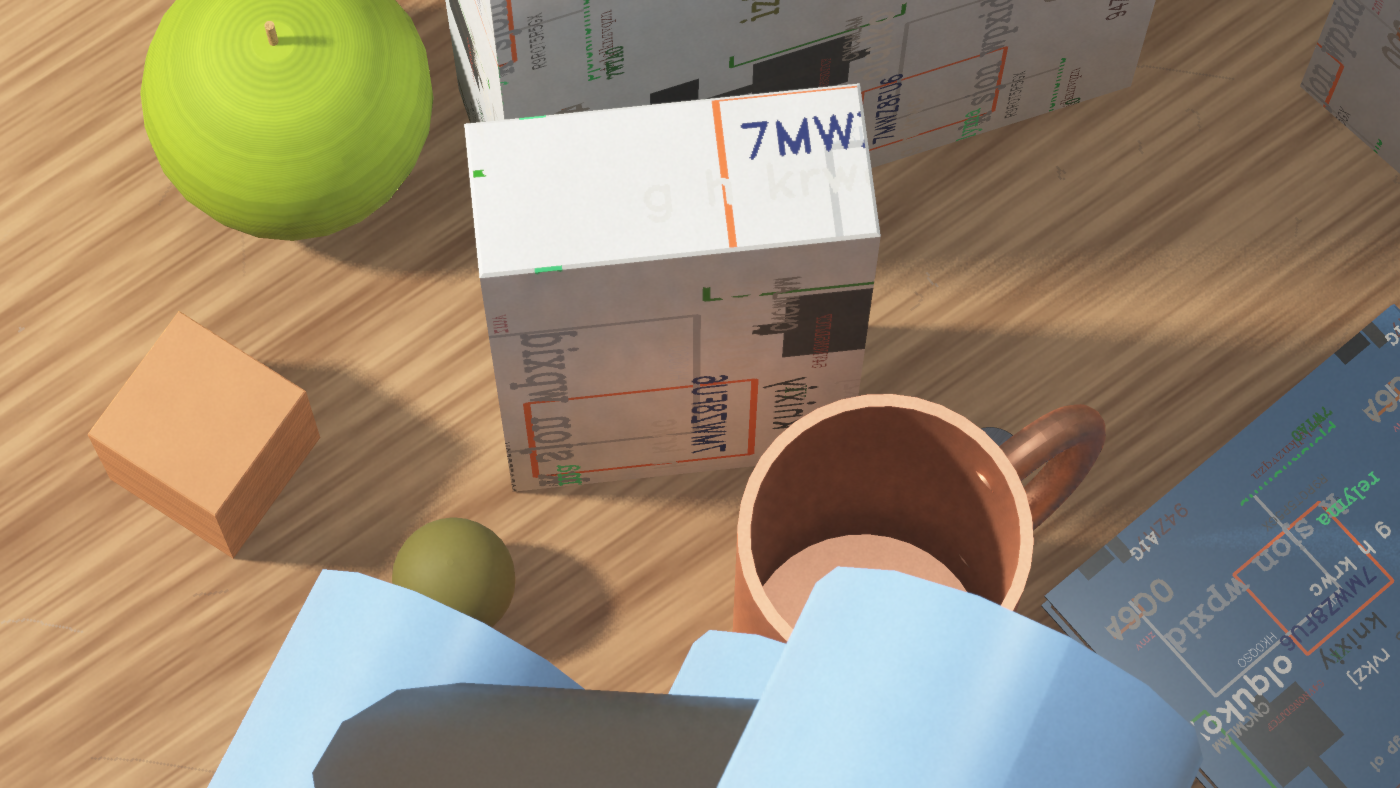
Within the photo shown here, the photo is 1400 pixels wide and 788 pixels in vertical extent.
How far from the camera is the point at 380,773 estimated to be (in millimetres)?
774

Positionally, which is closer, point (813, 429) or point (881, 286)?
point (813, 429)

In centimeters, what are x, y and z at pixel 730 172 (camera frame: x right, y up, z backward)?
(0.7, 5.0, -83.9)

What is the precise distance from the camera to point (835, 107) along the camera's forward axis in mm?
844

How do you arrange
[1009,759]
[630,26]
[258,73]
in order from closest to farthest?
[1009,759], [630,26], [258,73]

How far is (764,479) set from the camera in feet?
2.87

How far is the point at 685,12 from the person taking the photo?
878mm

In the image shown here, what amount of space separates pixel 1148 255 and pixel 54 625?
0.31m

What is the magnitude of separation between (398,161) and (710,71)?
0.332 ft

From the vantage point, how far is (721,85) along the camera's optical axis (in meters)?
0.93

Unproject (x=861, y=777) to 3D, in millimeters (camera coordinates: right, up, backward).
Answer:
(27, -63, -614)

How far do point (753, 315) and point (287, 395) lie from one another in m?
0.14

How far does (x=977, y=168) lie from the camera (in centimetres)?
101.9

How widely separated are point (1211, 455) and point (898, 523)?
0.09m

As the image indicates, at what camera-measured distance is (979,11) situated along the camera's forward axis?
938mm

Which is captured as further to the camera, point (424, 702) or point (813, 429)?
point (813, 429)

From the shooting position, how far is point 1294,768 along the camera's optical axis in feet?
3.14
